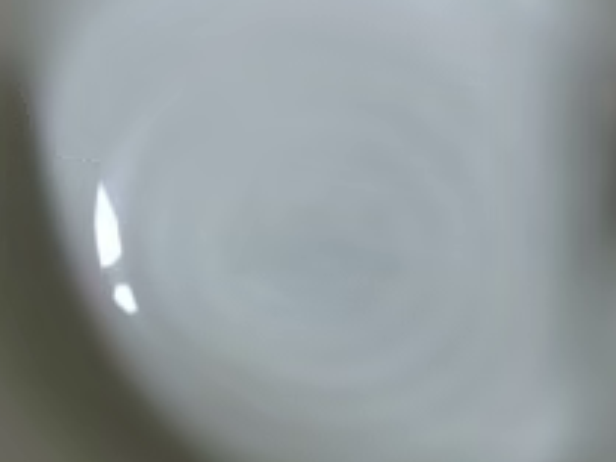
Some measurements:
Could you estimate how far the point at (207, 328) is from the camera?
The point at (207, 328) is at a depth of 142mm.
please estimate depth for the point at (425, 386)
Along the camera's viewing axis, the point at (425, 386) is 139mm out.
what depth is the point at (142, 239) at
The point at (142, 239) appears at a camera distance of 138mm.
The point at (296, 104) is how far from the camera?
Along the camera's viewing axis, the point at (296, 104) is 127mm out.
